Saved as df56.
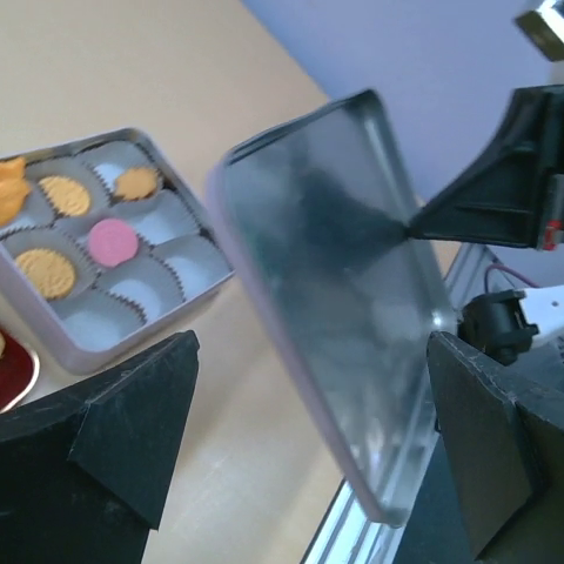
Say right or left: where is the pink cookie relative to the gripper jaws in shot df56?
left

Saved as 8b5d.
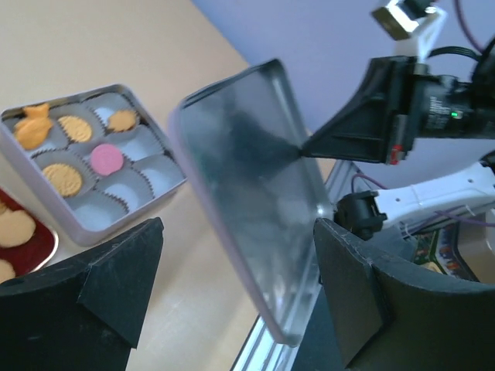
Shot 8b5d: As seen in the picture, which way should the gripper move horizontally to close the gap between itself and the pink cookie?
left

